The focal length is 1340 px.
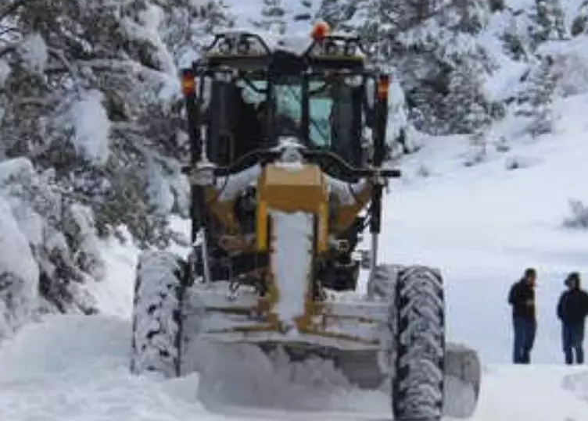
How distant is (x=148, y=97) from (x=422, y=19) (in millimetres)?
29384

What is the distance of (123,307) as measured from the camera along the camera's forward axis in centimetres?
1547

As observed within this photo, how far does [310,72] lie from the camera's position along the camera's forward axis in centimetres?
1046

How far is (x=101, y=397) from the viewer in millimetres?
8181

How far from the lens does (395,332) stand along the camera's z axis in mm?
9300

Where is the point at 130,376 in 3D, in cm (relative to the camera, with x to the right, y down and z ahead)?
(-112, 114, 917)

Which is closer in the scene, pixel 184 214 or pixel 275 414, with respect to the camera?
pixel 275 414

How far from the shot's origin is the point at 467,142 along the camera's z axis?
39719mm

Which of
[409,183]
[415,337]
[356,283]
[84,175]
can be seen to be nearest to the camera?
[415,337]

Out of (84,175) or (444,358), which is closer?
(444,358)

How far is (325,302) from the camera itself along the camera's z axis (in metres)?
9.21

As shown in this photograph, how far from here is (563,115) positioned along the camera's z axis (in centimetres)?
4077

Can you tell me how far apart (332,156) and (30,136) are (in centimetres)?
434

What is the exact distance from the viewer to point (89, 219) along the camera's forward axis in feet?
42.8

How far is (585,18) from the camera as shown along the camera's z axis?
1918 inches

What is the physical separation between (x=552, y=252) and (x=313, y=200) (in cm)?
1677

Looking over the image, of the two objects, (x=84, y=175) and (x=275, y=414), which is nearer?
(x=275, y=414)

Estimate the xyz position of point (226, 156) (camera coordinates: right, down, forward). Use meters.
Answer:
(-0.54, -0.43, 10.74)

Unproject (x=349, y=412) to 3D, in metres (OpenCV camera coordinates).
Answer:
(0.40, 1.48, 9.74)

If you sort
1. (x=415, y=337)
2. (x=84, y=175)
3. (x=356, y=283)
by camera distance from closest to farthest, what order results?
(x=415, y=337) → (x=356, y=283) → (x=84, y=175)

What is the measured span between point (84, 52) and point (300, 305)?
6231 mm

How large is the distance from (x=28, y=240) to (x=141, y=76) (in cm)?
301

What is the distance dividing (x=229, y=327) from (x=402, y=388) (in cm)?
126
